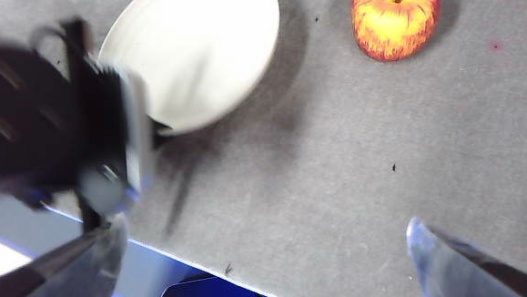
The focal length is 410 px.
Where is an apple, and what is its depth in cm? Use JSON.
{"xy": [396, 9], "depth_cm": 30.8}
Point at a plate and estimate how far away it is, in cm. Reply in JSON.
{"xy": [201, 36], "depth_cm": 43.0}
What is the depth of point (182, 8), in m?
0.449
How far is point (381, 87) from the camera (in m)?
0.360
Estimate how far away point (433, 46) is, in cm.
35.8
